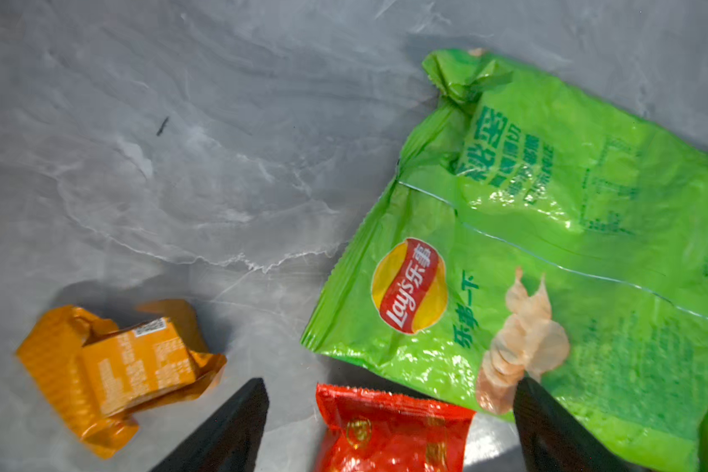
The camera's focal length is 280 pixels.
If the image were displayed upside down on a monitor, which of the green packet at 538,180 or the red packet at 395,439 would a viewer see further down the screen? the green packet
With a gradient filter shading the lower part of the frame, which of the small orange packet at 106,372 or the green packet at 538,180 receives heavier shading? the small orange packet
If this photo were mirrored left-to-right, would the red packet at 395,439 appear on the left or right of the green packet at 538,180? right
In a horizontally mirrored copy of this shot, the red packet at 395,439 sits on which side of the green packet at 538,180, left or right? right
